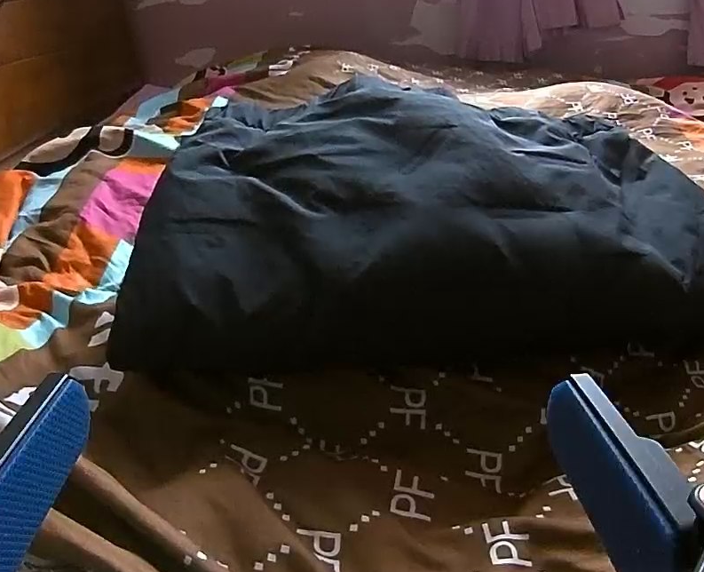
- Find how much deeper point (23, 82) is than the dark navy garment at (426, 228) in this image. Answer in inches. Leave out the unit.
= 22.1
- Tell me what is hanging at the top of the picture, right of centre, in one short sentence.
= It looks like a pinkish-purple curtain.
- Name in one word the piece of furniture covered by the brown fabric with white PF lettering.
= Bed
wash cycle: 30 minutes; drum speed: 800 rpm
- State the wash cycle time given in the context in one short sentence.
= The wash cycle time is 30 minutes.
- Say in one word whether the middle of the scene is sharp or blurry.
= Sharp
